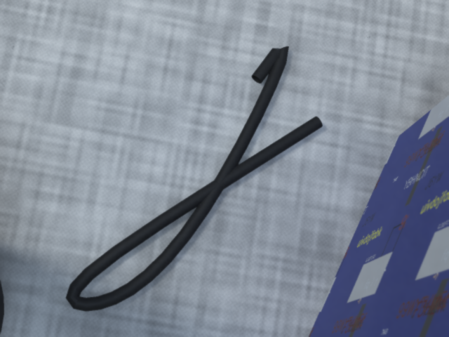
From the camera, how far is the point at (71, 298)? 40.5 cm
Which is at a greater distance from the camera, the point at (366, 215) or the point at (371, 288)? the point at (366, 215)
Range to the point at (417, 145)? 40.0 cm
Is the point at (401, 224) out past 90 cm from the camera? no
please estimate depth for the point at (403, 125) 45.7 cm
